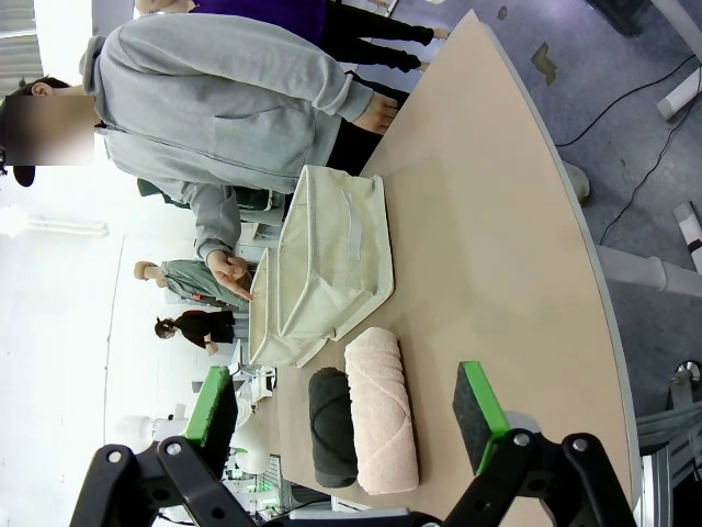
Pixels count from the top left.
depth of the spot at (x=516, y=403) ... 329 millimetres
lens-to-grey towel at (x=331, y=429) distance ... 633 millimetres
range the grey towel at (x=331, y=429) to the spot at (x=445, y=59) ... 602 millimetres
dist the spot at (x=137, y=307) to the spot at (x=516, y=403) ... 4832 millimetres
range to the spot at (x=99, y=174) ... 3858 millimetres
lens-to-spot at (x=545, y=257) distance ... 318 millimetres
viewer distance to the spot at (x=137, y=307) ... 4302 millimetres
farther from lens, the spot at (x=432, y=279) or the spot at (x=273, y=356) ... The spot at (x=273, y=356)
